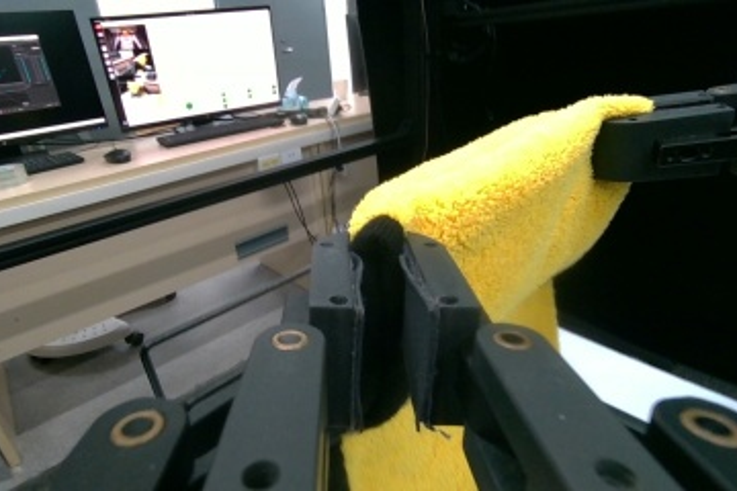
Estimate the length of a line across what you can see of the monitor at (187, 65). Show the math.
Physical size ≈ 59.0 cm
Opposite edges: (106, 75), (275, 55)
Apparent size = √((275 - 106)² + (75 - 55)²) = 170 px
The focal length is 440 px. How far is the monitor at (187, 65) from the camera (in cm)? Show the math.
Distance = focal length × physical size / apparent size = 440 × 59.0 / 170 = 152.7 cm
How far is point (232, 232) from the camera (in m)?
1.469
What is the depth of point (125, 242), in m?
1.275
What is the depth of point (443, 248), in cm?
9.5
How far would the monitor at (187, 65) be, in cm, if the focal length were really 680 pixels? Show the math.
Distance = focal length × physical size / apparent size = 680 × 59.0 / 170 = 236.0 cm
